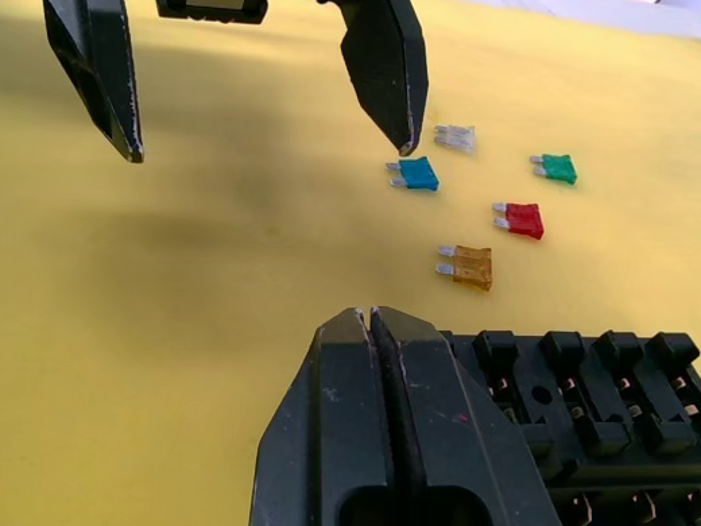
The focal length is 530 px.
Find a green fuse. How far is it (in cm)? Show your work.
Pixel: (554, 167)
Edges: (534, 169), (574, 169)
Span in pixels = 574 - 534 = 40 px
Actual span ≈ 1.7 cm
Distance from the camera = focal length × actual span / span in pixels = 530 × 1.7 / 40 = 22.5 cm
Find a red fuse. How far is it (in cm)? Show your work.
Pixel: (522, 219)
Edges: (494, 221), (541, 221)
Span in pixels = 541 - 494 = 47 px
Actual span ≈ 1.8 cm
Distance from the camera = focal length × actual span / span in pixels = 530 × 1.8 / 47 = 20.3 cm
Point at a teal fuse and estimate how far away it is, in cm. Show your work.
Pixel: (417, 171)
Edges: (393, 178), (434, 173)
Span in pixels = √((434 - 393)² + (178 - 173)²) = 41 px
Actual span ≈ 1.6 cm
Distance from the camera = focal length × actual span / span in pixels = 530 × 1.6 / 41 = 20.7 cm
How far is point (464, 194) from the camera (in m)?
0.20
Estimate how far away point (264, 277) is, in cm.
15.5
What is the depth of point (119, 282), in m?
0.14
